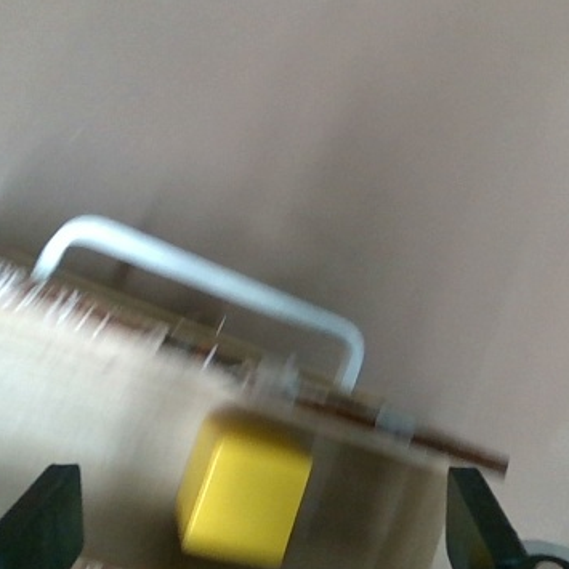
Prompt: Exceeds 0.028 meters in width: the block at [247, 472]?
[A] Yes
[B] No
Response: [A] Yes

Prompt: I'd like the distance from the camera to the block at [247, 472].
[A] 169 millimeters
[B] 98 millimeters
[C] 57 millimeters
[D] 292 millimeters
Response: [D] 292 millimeters

